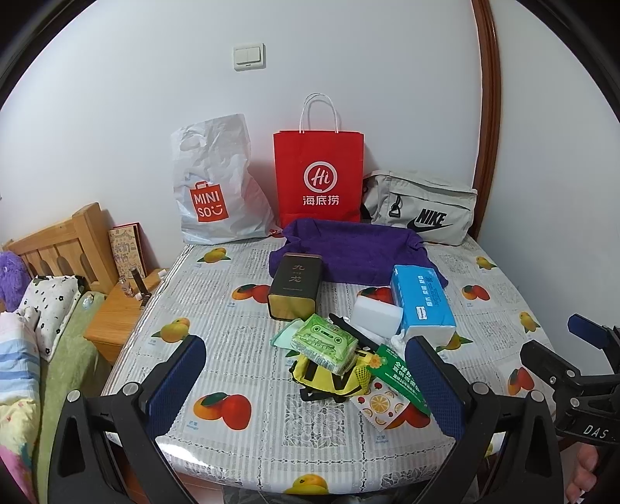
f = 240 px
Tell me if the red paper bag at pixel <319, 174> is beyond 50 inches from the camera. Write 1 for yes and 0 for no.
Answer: 0
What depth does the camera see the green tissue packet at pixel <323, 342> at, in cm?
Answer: 29.1
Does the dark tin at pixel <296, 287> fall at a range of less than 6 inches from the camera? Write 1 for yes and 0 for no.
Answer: 0
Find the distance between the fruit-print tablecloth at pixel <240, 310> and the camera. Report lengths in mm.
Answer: 432
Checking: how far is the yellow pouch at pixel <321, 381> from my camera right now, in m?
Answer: 0.297
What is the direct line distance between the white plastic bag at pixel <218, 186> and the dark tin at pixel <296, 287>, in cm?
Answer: 30.5
